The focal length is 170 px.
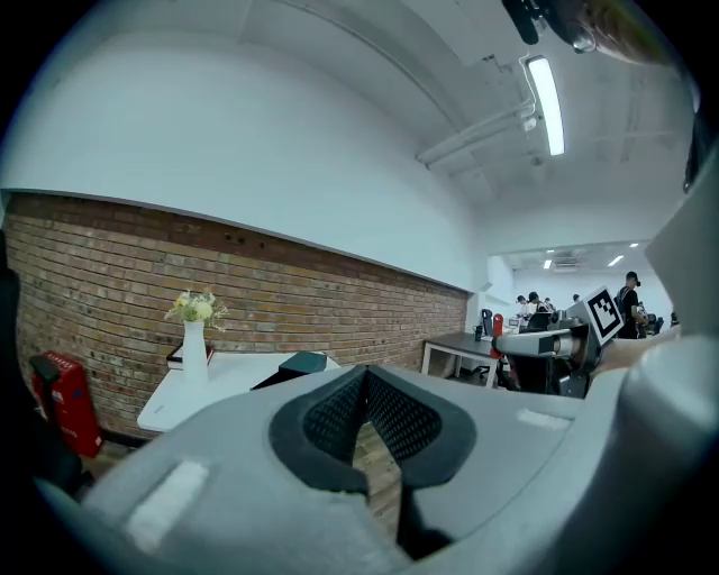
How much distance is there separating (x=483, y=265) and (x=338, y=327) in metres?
2.715

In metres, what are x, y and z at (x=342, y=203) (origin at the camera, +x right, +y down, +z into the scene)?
(-0.125, -0.536, 1.051)

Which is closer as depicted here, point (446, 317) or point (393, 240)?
point (393, 240)

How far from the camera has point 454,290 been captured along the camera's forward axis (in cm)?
234.0

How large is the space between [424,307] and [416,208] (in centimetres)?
106.4

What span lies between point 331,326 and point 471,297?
2632 millimetres

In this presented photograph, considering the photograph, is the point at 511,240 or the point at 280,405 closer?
the point at 280,405

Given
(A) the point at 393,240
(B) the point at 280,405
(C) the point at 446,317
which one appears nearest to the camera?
(B) the point at 280,405

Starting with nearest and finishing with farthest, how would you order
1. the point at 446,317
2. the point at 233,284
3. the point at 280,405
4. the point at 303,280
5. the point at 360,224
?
the point at 280,405 → the point at 233,284 → the point at 303,280 → the point at 360,224 → the point at 446,317

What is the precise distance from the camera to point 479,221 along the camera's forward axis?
269.1cm

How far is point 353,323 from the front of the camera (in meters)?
1.260

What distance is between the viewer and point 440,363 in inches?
82.39

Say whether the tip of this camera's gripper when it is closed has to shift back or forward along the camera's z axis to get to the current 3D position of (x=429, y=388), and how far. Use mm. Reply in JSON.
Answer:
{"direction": "back", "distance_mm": 40}

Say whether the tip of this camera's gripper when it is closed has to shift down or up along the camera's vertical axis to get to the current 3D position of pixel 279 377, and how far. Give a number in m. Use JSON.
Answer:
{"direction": "down", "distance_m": 0.322}

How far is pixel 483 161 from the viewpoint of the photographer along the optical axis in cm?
177.8

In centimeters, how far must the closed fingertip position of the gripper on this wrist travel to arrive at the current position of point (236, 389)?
67.7

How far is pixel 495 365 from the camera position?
3.903 ft

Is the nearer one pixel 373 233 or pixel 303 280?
pixel 303 280

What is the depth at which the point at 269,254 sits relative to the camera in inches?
35.92

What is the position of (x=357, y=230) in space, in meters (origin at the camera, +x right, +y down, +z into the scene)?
(-0.022, -0.371, 1.125)

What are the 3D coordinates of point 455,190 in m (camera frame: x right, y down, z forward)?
(1.468, -1.472, 2.234)

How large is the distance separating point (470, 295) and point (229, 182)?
11.054ft

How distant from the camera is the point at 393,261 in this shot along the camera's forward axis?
133.5 centimetres

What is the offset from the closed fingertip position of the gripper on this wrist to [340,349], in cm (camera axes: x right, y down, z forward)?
(-15.5, 42.4, 108.0)

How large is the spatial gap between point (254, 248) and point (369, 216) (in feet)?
2.615

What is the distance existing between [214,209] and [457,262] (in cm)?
251.3

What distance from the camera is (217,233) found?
28.95 inches
